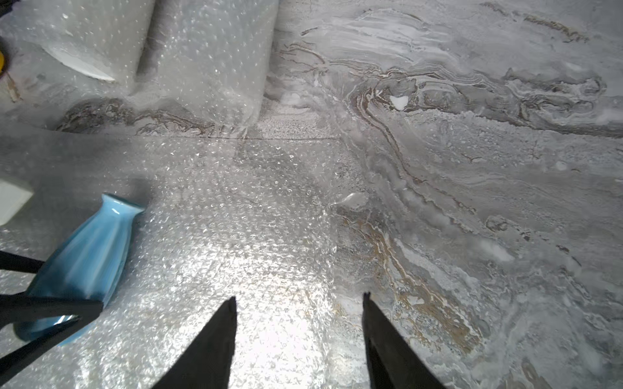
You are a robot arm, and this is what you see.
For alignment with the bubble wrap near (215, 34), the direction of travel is left.
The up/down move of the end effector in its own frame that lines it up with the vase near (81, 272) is 6.3 cm down.
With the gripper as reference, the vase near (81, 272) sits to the left.
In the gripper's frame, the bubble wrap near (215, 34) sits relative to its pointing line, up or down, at 11.8 cm up.
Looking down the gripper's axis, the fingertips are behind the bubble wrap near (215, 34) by 17.4 cm.
